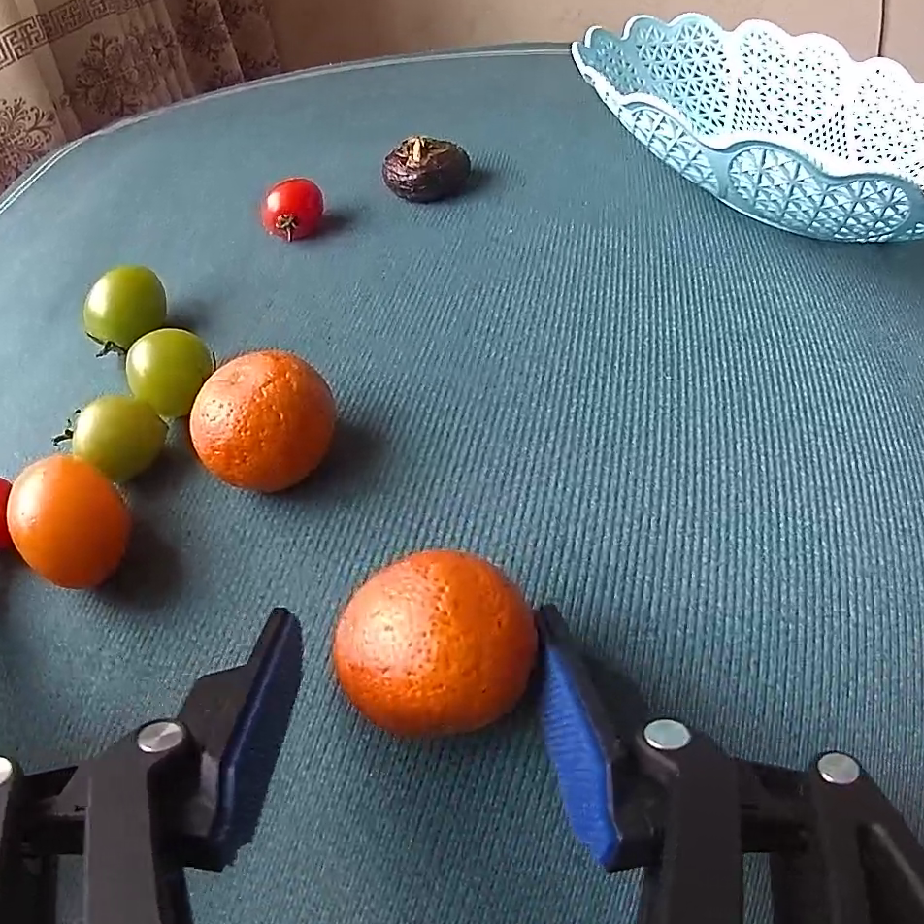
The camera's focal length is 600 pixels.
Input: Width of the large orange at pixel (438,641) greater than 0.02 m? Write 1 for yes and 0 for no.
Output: 1
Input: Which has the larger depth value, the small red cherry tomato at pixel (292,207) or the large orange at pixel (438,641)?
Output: small red cherry tomato
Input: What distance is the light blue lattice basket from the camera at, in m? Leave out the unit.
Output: 0.24
